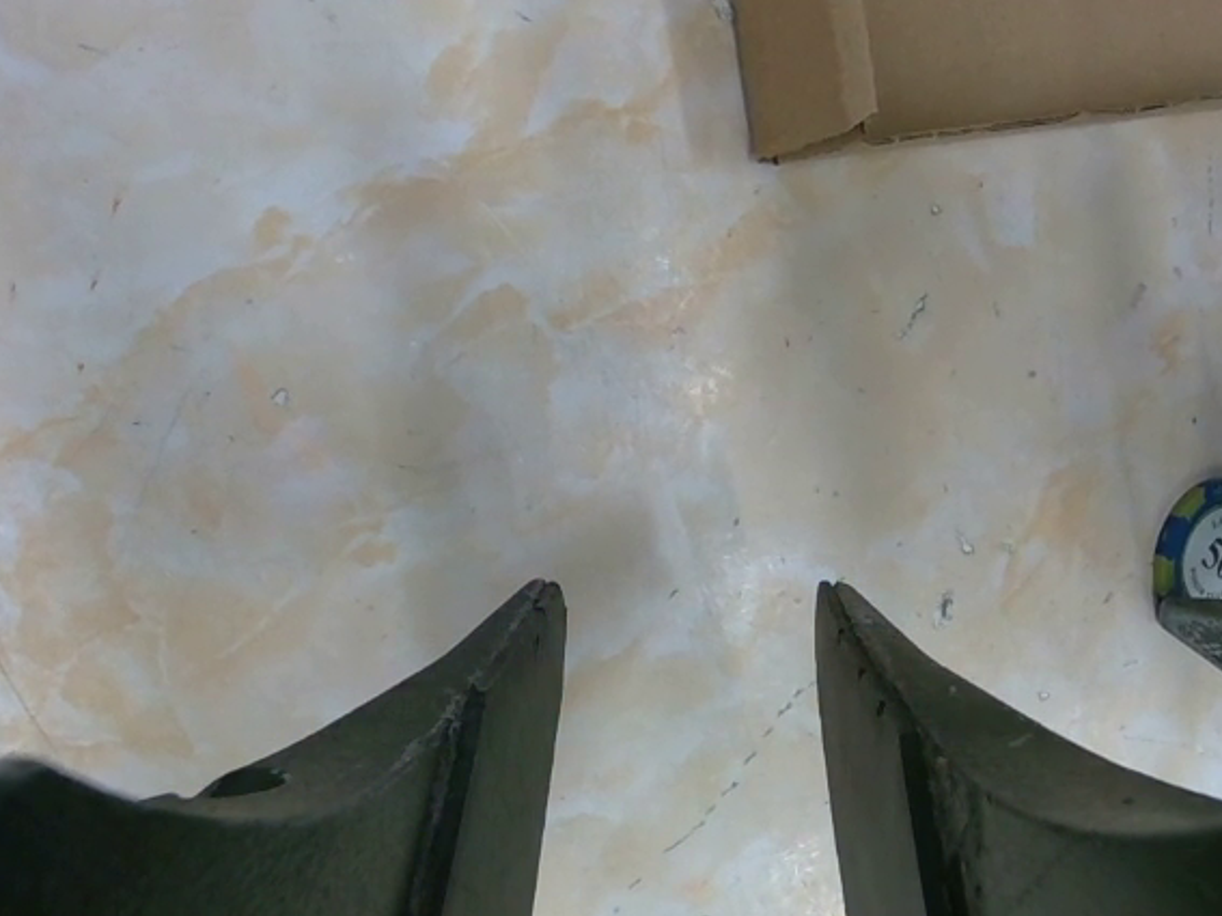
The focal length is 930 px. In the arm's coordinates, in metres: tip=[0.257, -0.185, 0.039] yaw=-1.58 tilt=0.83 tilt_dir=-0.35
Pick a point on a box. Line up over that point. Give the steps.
Box: at (1057, 35)
Going straight down, the gripper lands at: (634, 575)
Error right in the picture ≈ 0.091 m
Error up in the picture ≈ 0.109 m
Picture right, in the arm's axes = (cos(yaw), sin(yaw)) = (cos(-1.58), sin(-1.58)) = (-0.009, -1.000)
Picture up, in the arm's axes = (-sin(yaw), cos(yaw)) = (1.000, -0.009)
Move = error right × picture right + error up × picture up = 0.091 × (-0.009, -1.000) + 0.109 × (1.000, -0.009) = (0.108, -0.092) m
Target = tip + move = (0.257, -0.185) + (0.108, -0.092) = (0.365, -0.277) m
Distance to move = √(0.108² + (-0.092)²) = 0.142 m
Already lined up (within 0.02 m)? 0.142 ≥ 0.02, so no
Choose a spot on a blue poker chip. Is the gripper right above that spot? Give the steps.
Blue poker chip: at (1214, 546)
Going straight down, the gripper lands at: (634, 575)
Error right in the picture ≈ 0.153 m
Error up in the picture ≈ -0.004 m
Picture right, in the arm's axes = (cos(yaw), sin(yaw)) = (cos(-1.58), sin(-1.58)) = (-0.009, -1.000)
Picture up, in the arm's axes = (-sin(yaw), cos(yaw)) = (1.000, -0.009)
Move = error right × picture right + error up × picture up = 0.153 × (-0.009, -1.000) + (-0.004) × (1.000, -0.009) = (-0.005, -0.153) m
Target = tip + move = (0.257, -0.185) + (-0.005, -0.153) = (0.252, -0.338) m
Distance to move = √((-0.005)² + (-0.153)²) = 0.153 m
Lined up (within 0.02 m)? 0.153 ≥ 0.02, so no
